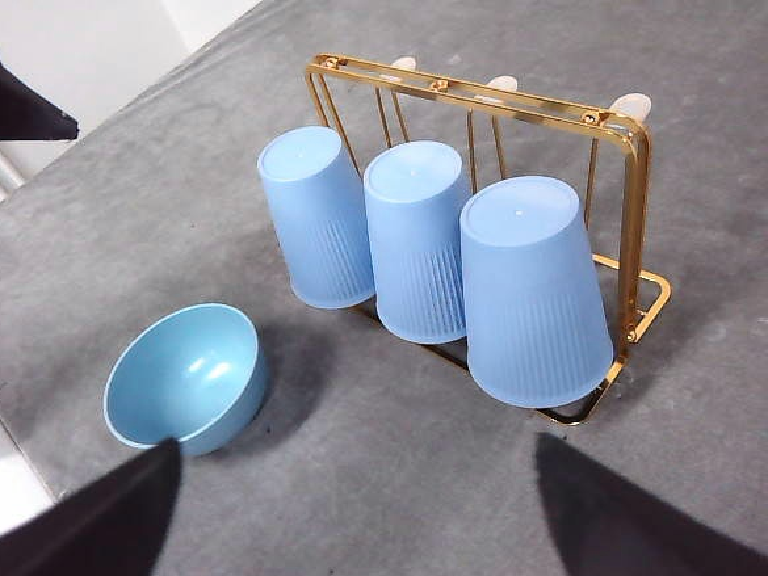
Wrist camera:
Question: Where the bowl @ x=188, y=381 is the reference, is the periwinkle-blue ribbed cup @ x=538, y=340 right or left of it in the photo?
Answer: right

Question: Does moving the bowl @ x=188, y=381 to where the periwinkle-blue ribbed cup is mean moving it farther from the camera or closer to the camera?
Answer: closer

